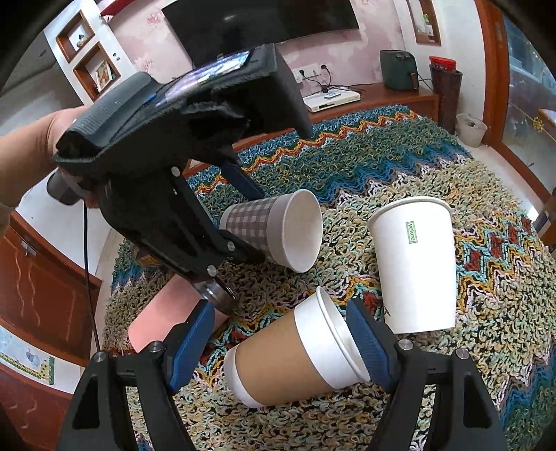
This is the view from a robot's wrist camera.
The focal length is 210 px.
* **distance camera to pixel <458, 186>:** 18 cm
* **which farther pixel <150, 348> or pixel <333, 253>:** pixel <333, 253>
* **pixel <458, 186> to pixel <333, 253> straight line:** 18 cm
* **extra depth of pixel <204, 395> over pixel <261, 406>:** 4 cm
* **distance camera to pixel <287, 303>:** 19 cm
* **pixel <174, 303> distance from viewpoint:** 16 cm
